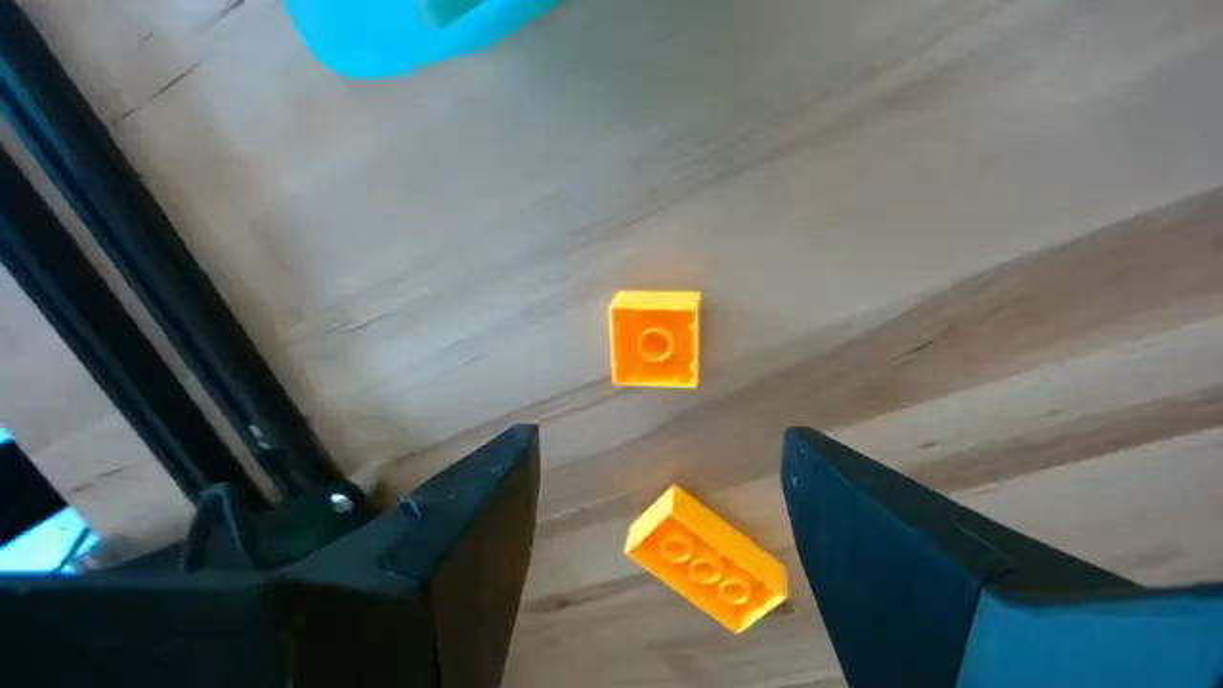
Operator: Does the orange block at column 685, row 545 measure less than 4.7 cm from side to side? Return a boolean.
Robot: true
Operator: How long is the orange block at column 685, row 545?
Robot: about 6.8 cm
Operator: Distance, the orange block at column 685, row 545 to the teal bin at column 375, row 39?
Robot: about 21.7 cm
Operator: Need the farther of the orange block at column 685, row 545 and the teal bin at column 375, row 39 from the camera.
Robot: the orange block
